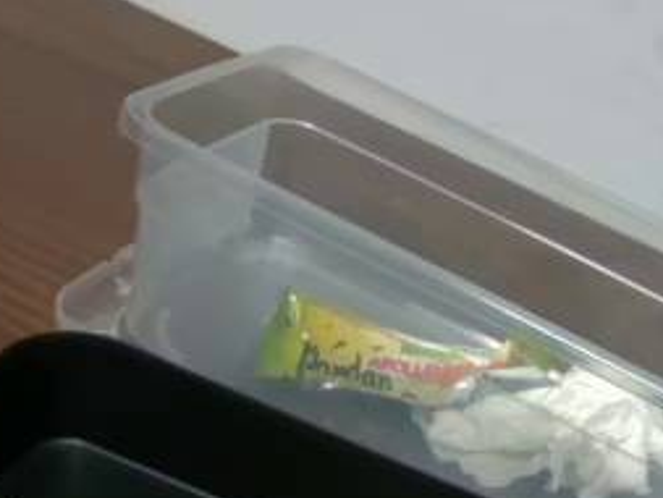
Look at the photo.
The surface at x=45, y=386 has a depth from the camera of 30 centimeters.
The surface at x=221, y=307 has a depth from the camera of 33 centimeters.
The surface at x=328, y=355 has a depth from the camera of 32 centimeters.
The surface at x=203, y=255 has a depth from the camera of 32 centimeters.
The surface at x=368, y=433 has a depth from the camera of 32 centimeters.
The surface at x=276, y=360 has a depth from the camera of 33 centimeters.
